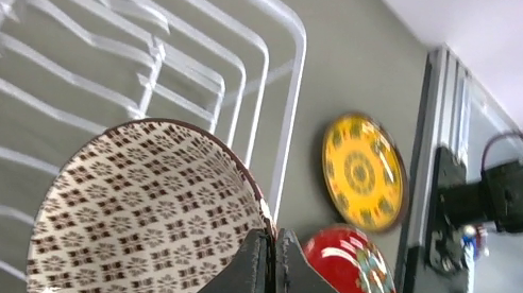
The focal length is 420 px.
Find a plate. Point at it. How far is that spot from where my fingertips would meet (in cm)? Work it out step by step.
Where the fingertips would meet: at (271, 240), depth ≈ 14.9 cm
Plate: at (364, 169), depth ≈ 50.9 cm
Forward = object depth − fingertip depth = 50.9 − 14.9 = 36.0 cm
Right of the fingertips ≈ 11.5 cm
Down from the fingertips ≈ -4.0 cm
Straight-line distance = √(forward² + right² + down²) = √(36.0² + 11.5² + (-4.0)²) = 38.0 cm
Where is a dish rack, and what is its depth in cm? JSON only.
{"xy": [64, 36], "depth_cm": 31.8}
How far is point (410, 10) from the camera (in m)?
0.67
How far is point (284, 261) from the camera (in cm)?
11.0
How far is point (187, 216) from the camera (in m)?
0.20
